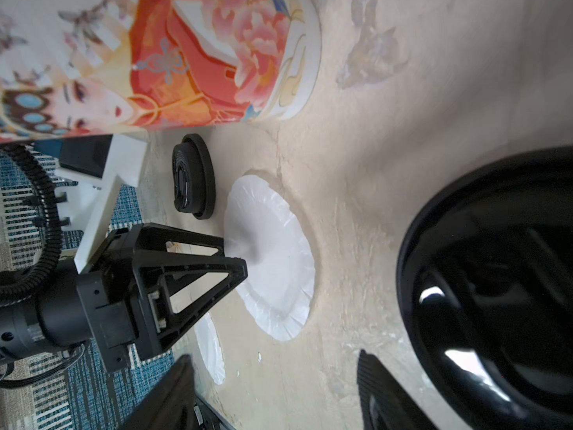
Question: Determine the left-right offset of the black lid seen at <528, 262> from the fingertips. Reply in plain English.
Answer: To line the gripper up with the black lid seen at <528, 262>, it needs to move 6.2 centimeters to the right.

